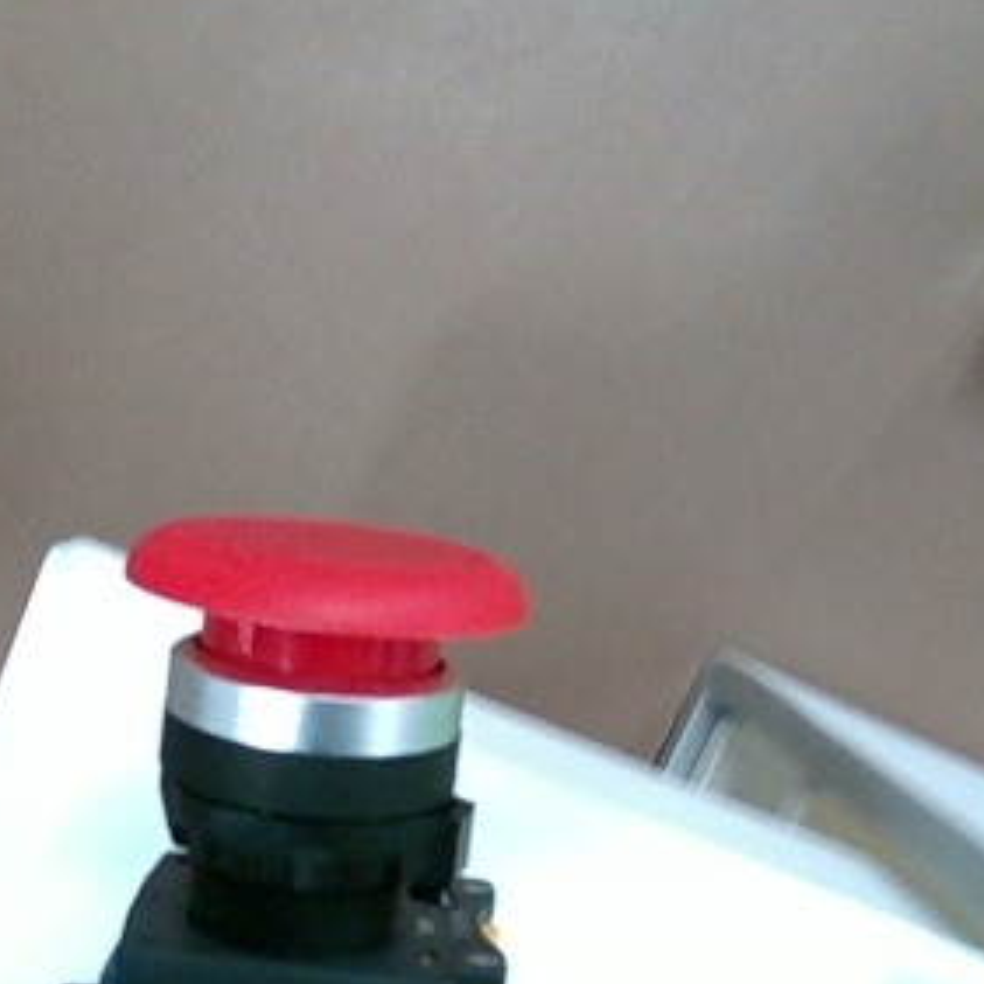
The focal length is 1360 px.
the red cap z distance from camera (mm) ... 123
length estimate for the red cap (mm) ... 35
